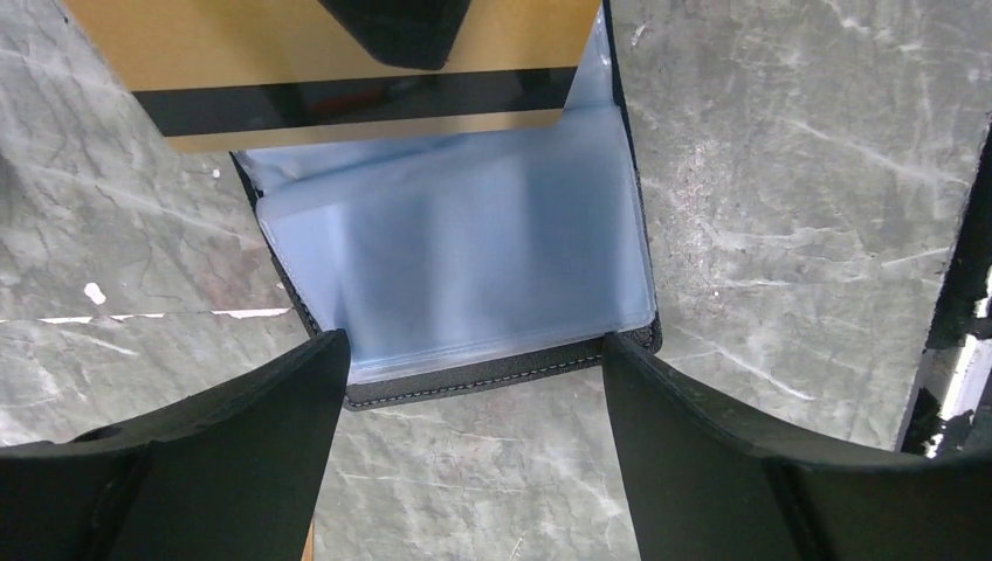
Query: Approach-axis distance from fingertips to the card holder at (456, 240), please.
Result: 1.3 centimeters
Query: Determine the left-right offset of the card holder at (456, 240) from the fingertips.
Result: 0.4 centimeters left
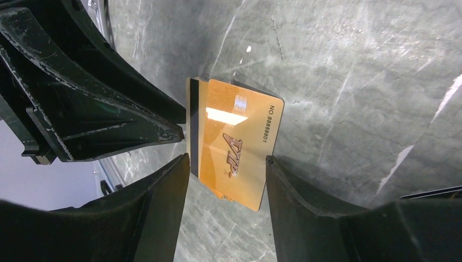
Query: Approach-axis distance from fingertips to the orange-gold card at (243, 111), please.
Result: 2.8 centimeters
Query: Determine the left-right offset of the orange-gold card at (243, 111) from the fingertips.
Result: 1.1 centimeters right
